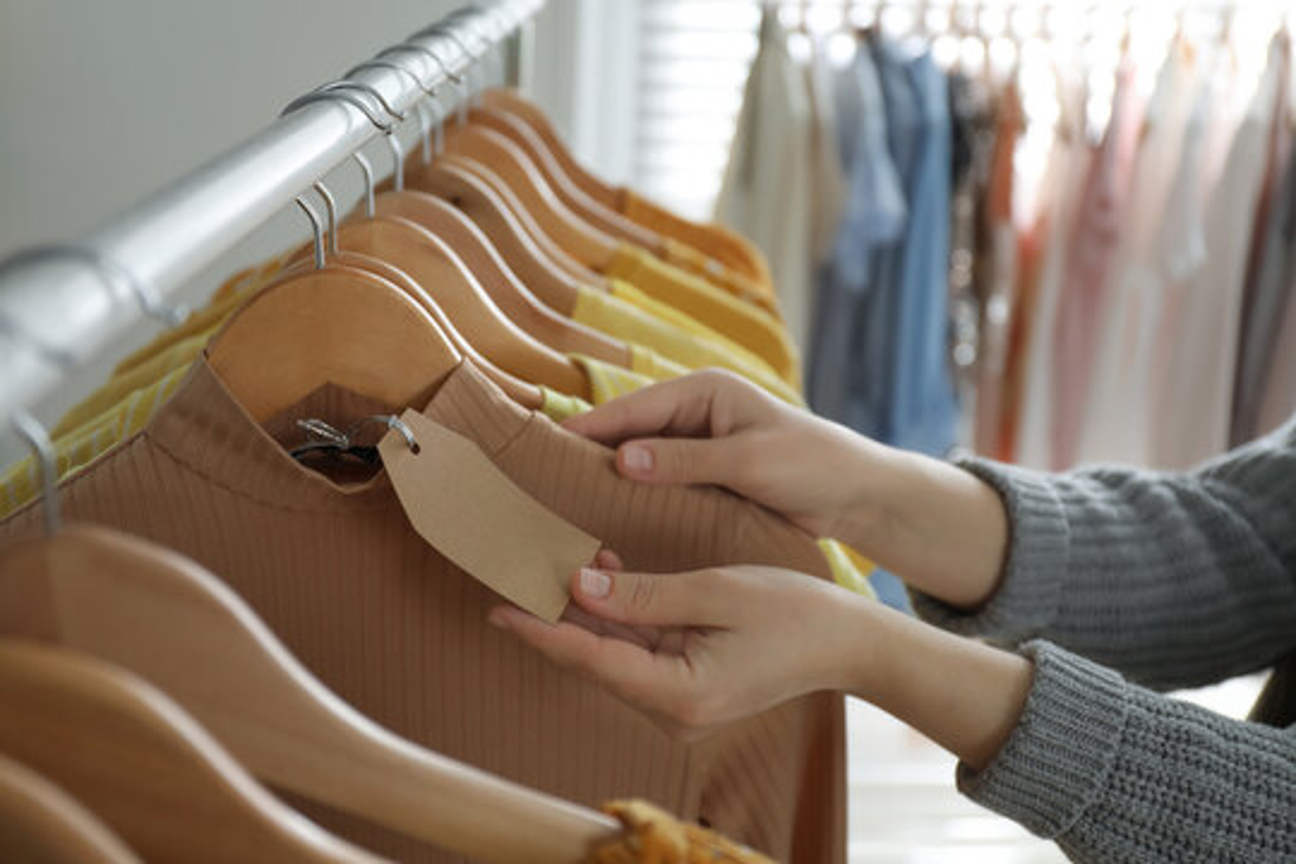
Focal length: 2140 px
the beige paper tag seen at [483, 517] length estimate ... 10.1 centimetres
the beige paper tag seen at [483, 517]_width ... 4.2 centimetres
distance between the knit cuff seen at [1054, 745] and the beige paper tag seen at [483, 517] ... 28.3 centimetres
